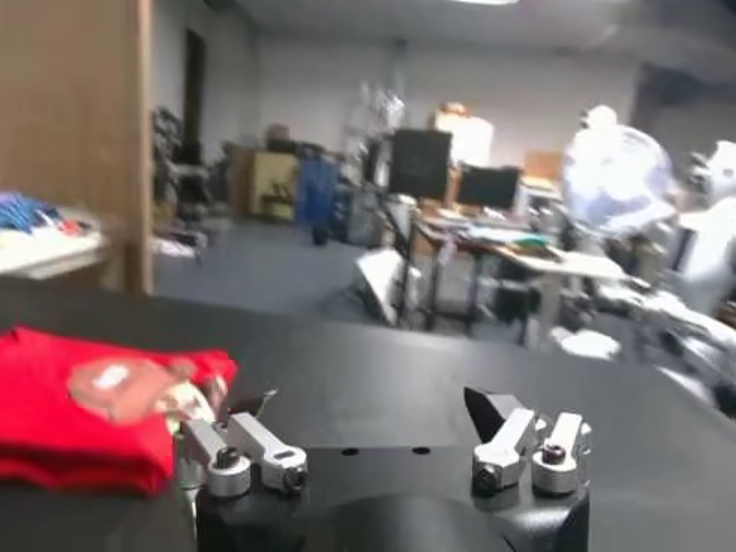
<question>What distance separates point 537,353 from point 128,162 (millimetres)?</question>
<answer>About 1371 mm</answer>
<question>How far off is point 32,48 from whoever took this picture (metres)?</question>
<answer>About 1.408 m</answer>
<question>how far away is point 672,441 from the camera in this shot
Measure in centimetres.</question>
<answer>About 48.4 cm</answer>
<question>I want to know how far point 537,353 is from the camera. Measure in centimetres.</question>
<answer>About 69.5 cm</answer>
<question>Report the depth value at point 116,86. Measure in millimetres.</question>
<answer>About 1460 mm</answer>
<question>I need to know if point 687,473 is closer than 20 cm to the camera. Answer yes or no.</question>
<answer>No</answer>
